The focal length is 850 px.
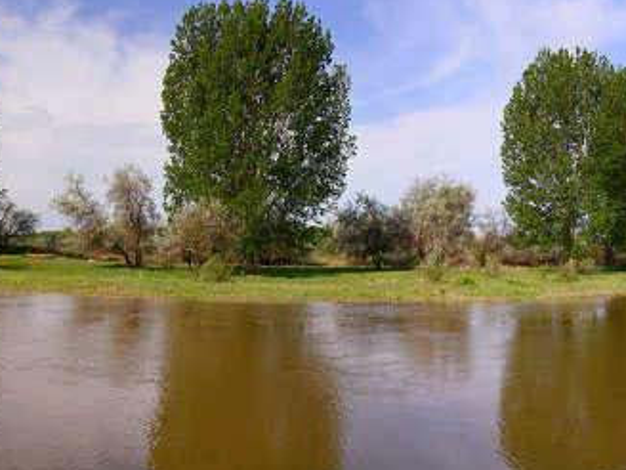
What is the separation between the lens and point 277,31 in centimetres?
4103

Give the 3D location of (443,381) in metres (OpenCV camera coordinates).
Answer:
(2.24, 2.39, 13.85)

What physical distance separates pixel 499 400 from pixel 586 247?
36.5m

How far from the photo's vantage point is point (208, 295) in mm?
29217

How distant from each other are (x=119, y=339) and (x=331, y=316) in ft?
22.2

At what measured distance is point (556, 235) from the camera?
46851 mm

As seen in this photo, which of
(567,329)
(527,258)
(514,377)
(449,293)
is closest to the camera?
(514,377)

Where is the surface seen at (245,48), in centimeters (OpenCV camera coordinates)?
(-274, -870, 4106)

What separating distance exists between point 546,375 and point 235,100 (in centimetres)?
2782

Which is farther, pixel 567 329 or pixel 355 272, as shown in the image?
pixel 355 272

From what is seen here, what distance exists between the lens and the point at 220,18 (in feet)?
137

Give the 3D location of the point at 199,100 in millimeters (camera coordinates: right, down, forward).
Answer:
(-4851, -6325, 41724)

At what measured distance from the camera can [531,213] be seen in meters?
47.5

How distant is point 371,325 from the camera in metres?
21.6

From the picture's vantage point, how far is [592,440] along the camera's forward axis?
385 inches

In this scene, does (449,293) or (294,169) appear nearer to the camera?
(449,293)

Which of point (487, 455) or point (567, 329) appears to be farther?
point (567, 329)

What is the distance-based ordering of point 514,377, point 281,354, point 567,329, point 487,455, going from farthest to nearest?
point 567,329, point 281,354, point 514,377, point 487,455

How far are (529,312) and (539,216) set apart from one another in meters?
23.3

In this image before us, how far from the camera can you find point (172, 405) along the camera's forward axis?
39.4ft

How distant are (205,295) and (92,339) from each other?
10452 millimetres

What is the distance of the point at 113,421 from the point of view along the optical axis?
36.7 feet

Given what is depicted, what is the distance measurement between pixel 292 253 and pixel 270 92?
40.5 feet
